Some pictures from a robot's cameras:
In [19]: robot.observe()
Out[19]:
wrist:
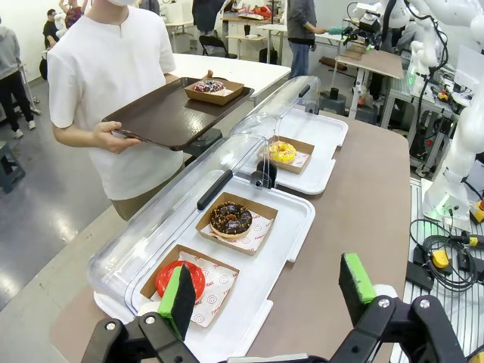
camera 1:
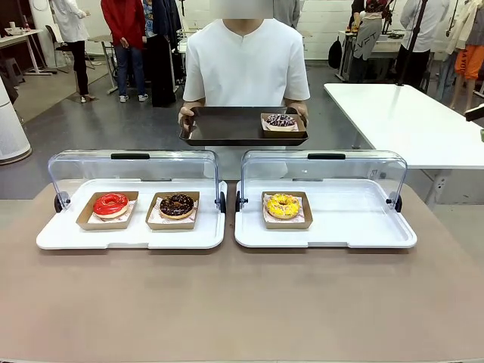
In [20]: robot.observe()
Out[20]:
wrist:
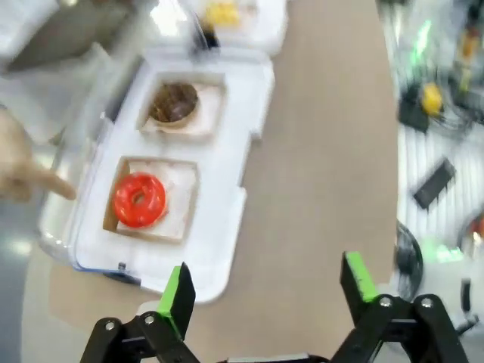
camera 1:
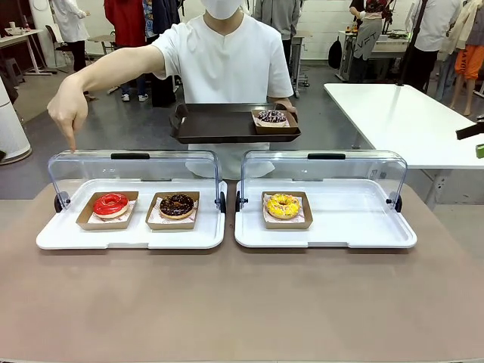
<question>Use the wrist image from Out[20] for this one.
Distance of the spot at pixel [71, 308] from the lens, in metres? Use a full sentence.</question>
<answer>Measured from the camera, the spot at pixel [71, 308] is 0.40 m away.</answer>
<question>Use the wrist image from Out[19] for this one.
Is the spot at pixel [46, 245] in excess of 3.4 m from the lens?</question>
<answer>No.</answer>
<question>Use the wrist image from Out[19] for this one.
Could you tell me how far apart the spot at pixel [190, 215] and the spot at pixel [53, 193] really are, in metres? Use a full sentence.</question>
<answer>The spot at pixel [190, 215] and the spot at pixel [53, 193] are 2.15 m apart.</answer>
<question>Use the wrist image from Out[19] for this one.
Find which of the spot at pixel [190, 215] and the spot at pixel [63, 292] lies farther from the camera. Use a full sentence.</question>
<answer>Seen from the camera, of the spot at pixel [190, 215] and the spot at pixel [63, 292] the further one is the spot at pixel [63, 292].</answer>
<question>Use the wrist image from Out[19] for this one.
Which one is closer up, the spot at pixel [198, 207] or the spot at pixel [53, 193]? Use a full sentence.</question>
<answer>Of the spot at pixel [198, 207] and the spot at pixel [53, 193], the shallower in depth is the spot at pixel [198, 207].</answer>
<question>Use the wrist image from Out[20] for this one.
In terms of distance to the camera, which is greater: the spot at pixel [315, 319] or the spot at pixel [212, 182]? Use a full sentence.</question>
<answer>Of the two, the spot at pixel [315, 319] and the spot at pixel [212, 182], the farther is the spot at pixel [212, 182].</answer>
